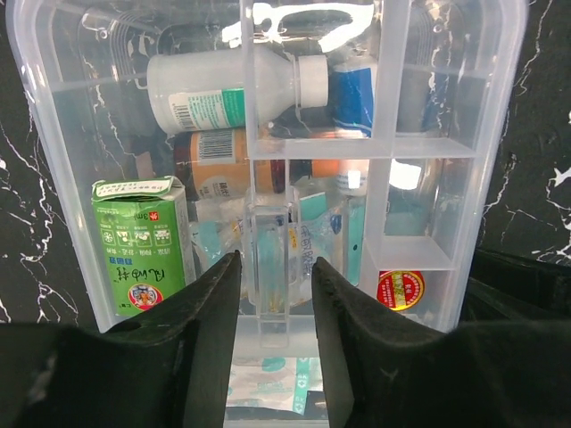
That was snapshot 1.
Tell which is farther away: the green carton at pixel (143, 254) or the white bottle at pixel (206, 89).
white bottle
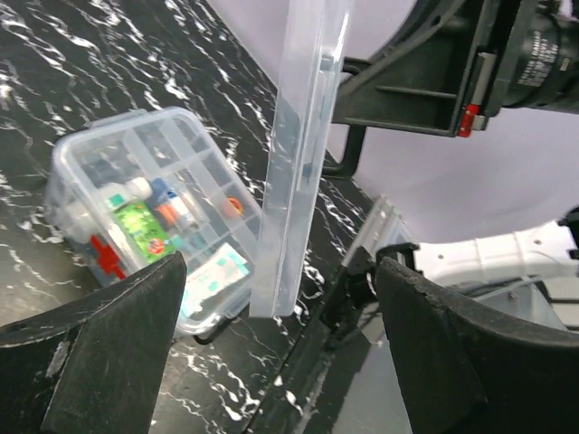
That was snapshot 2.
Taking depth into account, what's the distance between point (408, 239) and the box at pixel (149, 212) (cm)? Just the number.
66.6
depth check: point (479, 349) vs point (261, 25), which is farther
point (261, 25)
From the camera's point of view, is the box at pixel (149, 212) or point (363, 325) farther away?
point (363, 325)
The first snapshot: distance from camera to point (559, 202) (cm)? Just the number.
26.0
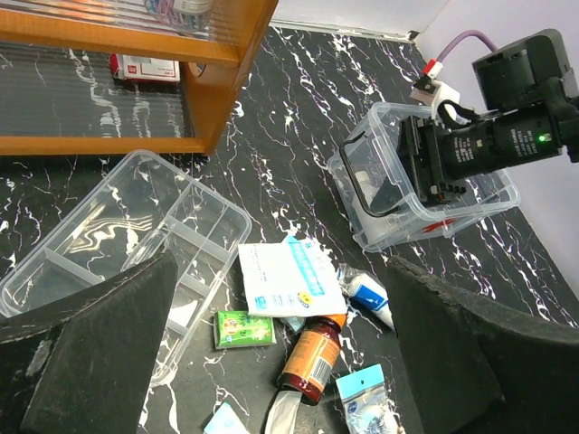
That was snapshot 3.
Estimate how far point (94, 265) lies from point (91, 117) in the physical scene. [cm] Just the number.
18.1
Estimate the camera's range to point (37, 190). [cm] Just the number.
34.9
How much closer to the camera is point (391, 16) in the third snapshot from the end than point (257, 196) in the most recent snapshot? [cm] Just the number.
34.8
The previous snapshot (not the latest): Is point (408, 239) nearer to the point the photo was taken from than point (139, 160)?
No.
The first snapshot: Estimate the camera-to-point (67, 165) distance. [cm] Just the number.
12.6
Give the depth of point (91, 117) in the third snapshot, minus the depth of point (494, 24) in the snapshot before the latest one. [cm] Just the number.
20.9
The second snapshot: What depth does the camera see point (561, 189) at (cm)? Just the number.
66.1
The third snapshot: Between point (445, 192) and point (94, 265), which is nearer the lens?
point (94, 265)
